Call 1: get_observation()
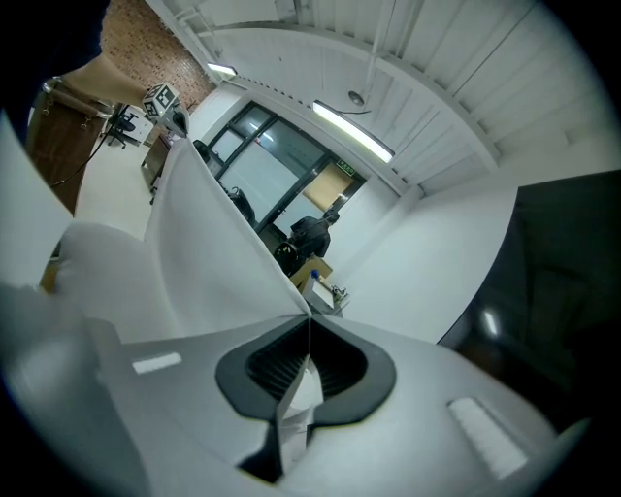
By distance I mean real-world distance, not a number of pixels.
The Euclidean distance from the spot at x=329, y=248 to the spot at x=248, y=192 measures 199 cm.
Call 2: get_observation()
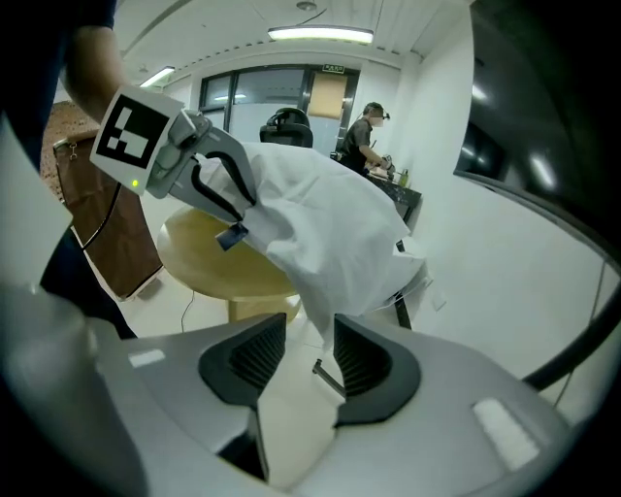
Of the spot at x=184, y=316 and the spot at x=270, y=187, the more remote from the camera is the spot at x=184, y=316.
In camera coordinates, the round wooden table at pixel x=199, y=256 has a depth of 25 cm.
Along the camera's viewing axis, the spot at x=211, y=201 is 15 cm out.
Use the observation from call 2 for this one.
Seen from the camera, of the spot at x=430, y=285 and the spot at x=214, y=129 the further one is the spot at x=430, y=285.
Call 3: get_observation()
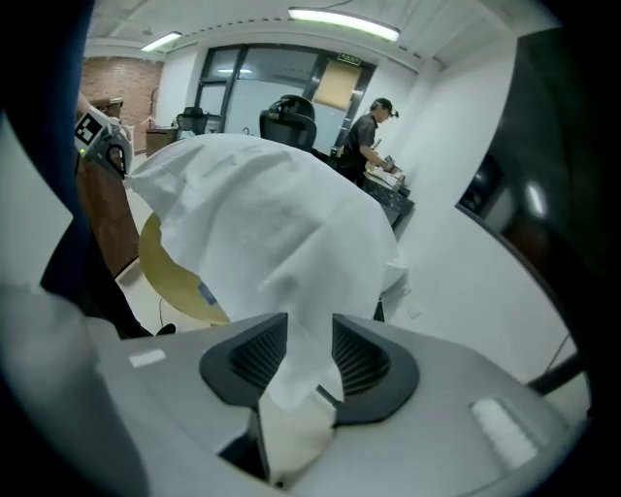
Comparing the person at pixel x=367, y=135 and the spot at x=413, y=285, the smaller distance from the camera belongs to the spot at x=413, y=285.
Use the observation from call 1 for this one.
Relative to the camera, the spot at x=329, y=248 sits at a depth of 242 cm.
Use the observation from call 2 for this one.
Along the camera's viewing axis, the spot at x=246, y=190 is 18 cm out.
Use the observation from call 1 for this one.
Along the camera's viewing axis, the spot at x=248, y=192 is 281 cm out.
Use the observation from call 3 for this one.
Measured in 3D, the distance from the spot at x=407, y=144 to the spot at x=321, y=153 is 149 cm.
